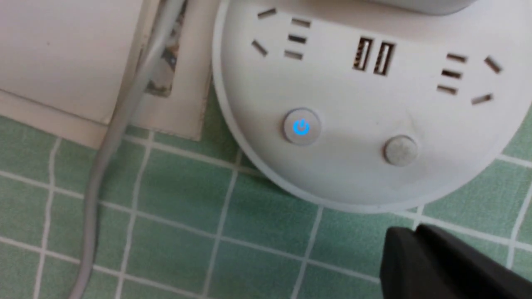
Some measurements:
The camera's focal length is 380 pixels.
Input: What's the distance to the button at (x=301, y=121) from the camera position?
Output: 156 millimetres
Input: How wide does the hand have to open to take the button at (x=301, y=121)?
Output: 15 millimetres
